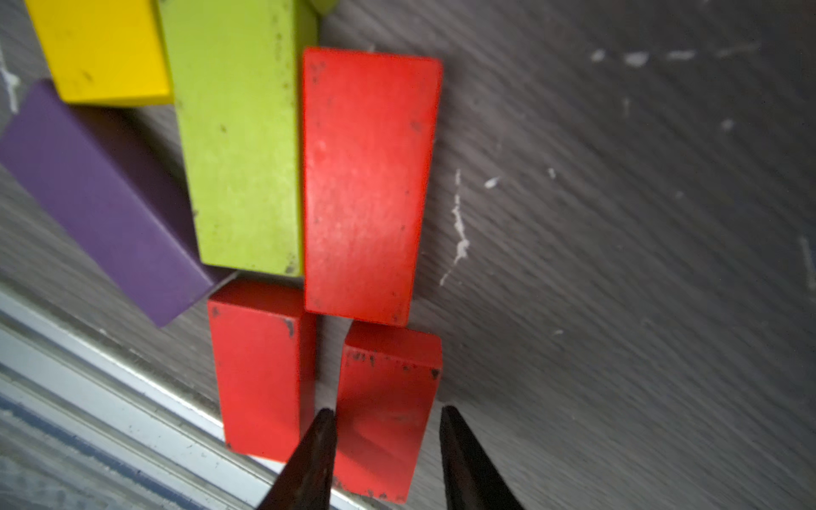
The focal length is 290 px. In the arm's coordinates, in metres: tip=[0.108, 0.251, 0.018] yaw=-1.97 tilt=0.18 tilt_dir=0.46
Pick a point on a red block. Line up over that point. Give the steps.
Red block: pixel (388, 371)
Where the gripper would land: (396, 419)
Error right in the image: about -0.002 m
Error up in the image: about 0.023 m
Image right, in the arm's axes = (cos(yaw), sin(yaw)) = (cos(-1.97), sin(-1.97)) = (-0.389, -0.921)
Image up, in the arm's axes = (-sin(yaw), cos(yaw)) = (0.921, -0.389)
Move = error right * image right + error up * image up = -0.002 * (-0.389, -0.921) + 0.023 * (0.921, -0.389) = (0.022, -0.007) m
Target = tip + move = (0.108, 0.251) + (0.022, -0.007) = (0.130, 0.244) m
Distance to move = sqrt(0.022^2 + (-0.007)^2) = 0.023 m
Lined up to begin with (within 0.02 m)? 0.023 >= 0.02, so no
